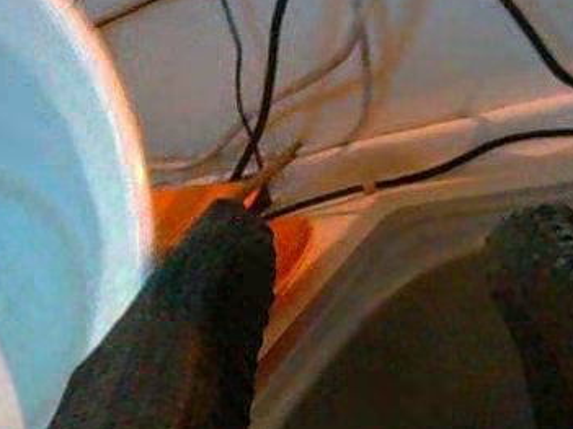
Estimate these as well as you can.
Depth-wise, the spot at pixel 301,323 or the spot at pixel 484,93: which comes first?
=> The spot at pixel 301,323.
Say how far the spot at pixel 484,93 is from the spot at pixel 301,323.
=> 0.214 meters.
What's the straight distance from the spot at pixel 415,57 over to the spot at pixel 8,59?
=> 0.355 meters.
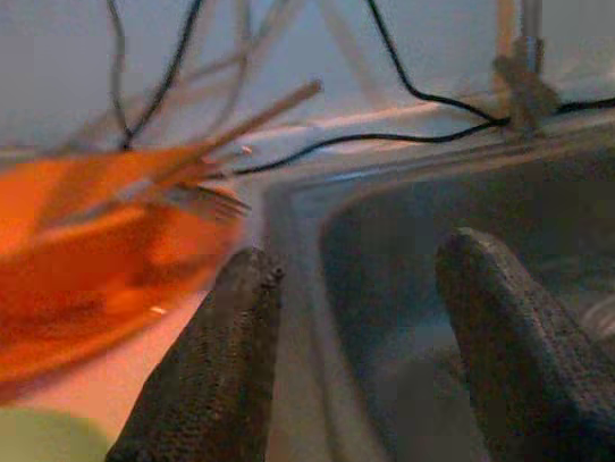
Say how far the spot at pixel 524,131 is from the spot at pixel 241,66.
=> 0.278 meters.
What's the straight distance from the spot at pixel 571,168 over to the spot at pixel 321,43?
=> 0.261 meters.
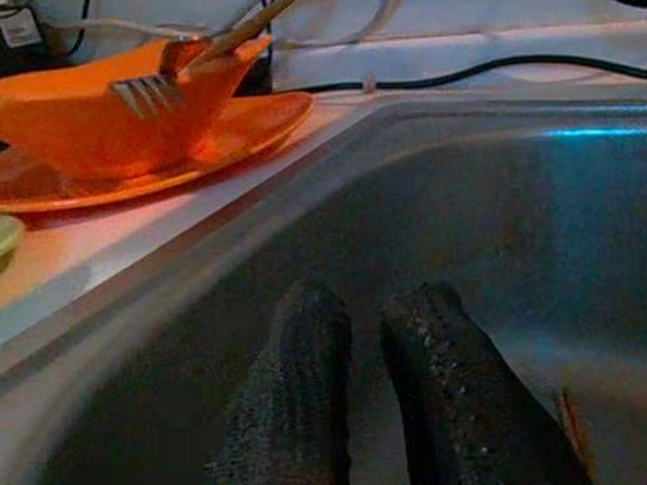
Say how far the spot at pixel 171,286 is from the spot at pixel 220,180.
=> 0.114 meters.
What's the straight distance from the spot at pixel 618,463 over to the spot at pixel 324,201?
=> 0.225 meters.
